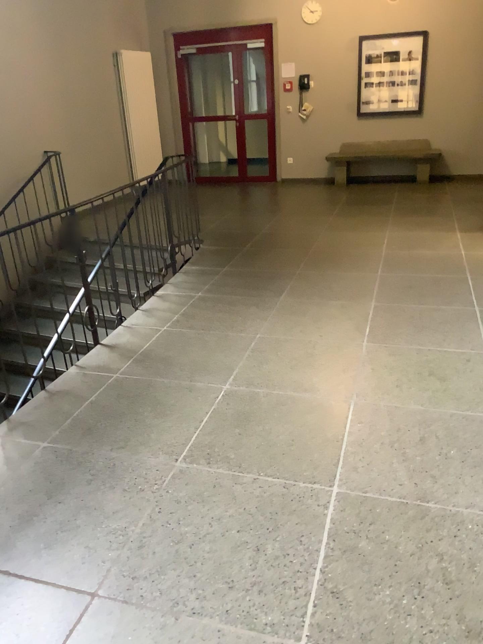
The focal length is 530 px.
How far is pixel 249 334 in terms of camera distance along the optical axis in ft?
11.6

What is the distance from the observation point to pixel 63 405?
2.84 m

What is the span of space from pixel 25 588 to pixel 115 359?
64.7 inches

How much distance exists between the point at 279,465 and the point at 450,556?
2.46ft

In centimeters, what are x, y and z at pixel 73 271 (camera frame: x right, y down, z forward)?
(-99, -26, 315)

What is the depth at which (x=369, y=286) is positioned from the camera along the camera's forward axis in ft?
13.8

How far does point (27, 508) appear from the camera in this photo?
7.00 ft

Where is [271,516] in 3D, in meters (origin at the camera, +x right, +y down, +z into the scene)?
(0.12, 0.76, 2.02)

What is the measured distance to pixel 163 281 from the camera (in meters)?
4.67

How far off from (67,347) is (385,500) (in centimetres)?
218

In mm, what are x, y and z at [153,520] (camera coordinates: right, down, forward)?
(-332, 785, 2033)

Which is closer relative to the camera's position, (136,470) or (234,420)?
(136,470)

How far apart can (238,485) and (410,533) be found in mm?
681

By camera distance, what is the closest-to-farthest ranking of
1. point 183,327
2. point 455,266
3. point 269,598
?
point 269,598
point 183,327
point 455,266

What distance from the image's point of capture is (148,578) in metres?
1.79

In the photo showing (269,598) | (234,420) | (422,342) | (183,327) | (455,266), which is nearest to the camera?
(269,598)

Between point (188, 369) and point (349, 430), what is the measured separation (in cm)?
106

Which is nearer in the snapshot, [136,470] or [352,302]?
[136,470]

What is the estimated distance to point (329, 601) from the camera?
167 cm

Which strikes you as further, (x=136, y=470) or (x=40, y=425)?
(x=40, y=425)

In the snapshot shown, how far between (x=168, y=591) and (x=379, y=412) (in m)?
1.33

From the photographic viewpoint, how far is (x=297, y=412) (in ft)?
8.73

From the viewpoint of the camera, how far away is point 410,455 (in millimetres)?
2289
